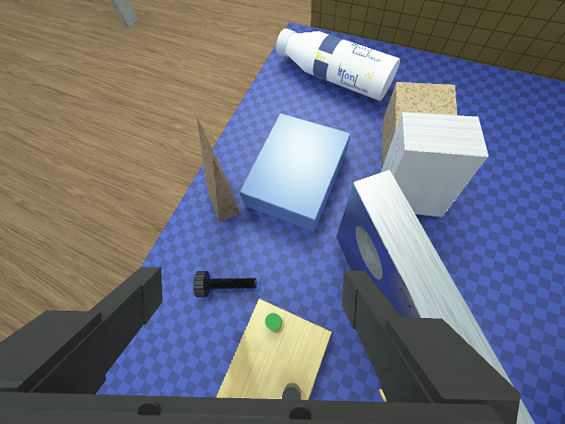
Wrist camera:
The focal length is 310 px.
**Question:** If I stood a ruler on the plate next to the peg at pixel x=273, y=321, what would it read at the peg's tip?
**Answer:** 1.0cm

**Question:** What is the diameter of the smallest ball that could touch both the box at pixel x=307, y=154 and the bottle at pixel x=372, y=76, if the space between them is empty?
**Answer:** 6.8cm

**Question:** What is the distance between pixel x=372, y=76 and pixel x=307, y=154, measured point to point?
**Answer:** 11.8cm

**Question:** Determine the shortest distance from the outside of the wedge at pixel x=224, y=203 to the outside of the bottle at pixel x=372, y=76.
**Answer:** 16.6cm

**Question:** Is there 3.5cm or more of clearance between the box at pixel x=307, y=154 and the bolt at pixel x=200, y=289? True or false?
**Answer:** true

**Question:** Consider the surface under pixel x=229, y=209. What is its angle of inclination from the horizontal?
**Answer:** 90°

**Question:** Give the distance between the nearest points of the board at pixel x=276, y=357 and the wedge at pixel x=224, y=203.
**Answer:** 9.0cm

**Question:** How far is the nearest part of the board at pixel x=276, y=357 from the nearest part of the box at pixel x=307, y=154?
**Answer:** 8.1cm

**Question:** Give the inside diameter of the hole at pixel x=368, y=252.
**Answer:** 4.0cm

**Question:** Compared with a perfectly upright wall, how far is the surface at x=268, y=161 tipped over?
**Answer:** 90°

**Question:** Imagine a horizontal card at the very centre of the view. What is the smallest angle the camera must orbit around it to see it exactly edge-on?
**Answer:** 68°

